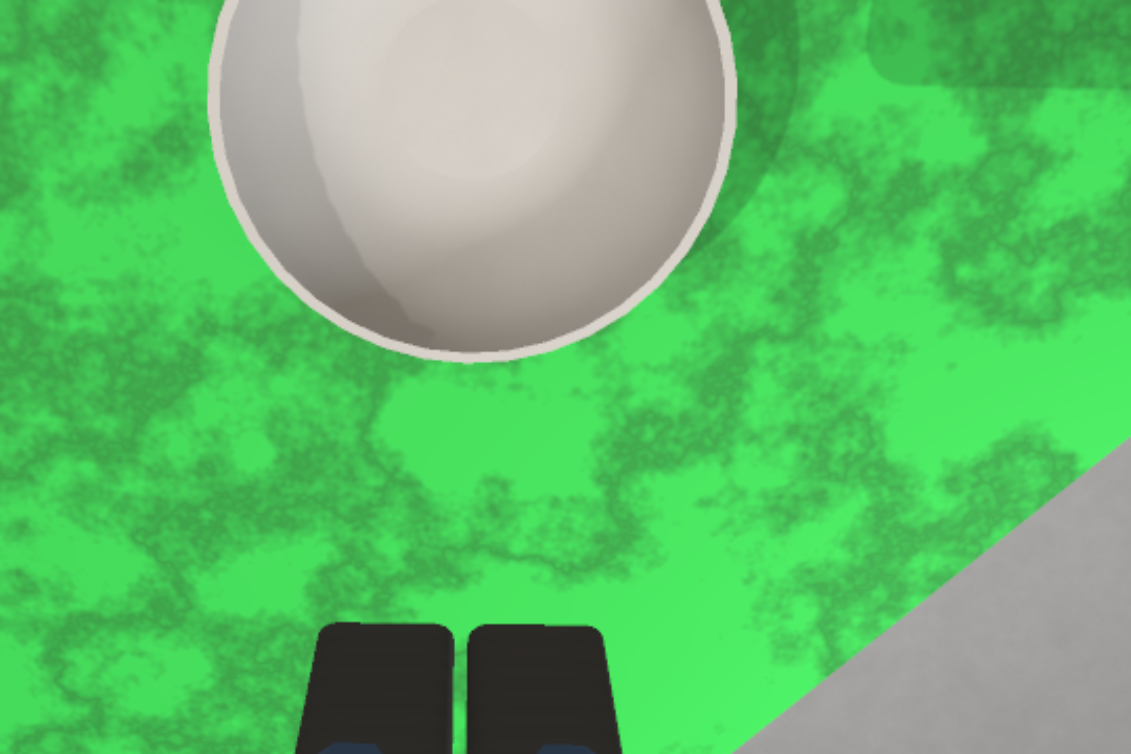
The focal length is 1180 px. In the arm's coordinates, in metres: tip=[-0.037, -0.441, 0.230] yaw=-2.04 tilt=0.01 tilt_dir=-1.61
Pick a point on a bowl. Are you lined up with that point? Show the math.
Bowl: at (472, 160)
Going straight down, the gripper lands at: (463, 102)
Offset right in the image ~ 0.003 m
Offset up in the image ~ -0.017 m
Image right, in the arm's axes = (cos(yaw), sin(yaw)) = (cos(-2.04), sin(-2.04)) = (-0.452, -0.892)
Image up, in the arm's axes = (-sin(yaw), cos(yaw)) = (0.892, -0.452)
Move = offset right * image right + offset up * image up = 0.003 * (-0.452, -0.892) + (-0.017) * (0.892, -0.452) = (-0.017, 0.005) m
New position = tip + move = (-0.037, -0.441) + (-0.017, 0.005) = (-0.054, -0.436) m
Distance to move = sqrt((-0.017)**2 + 0.005**2) = 0.018 m
Lined up (within 0.02 m)? 0.018 < 0.02, so yes
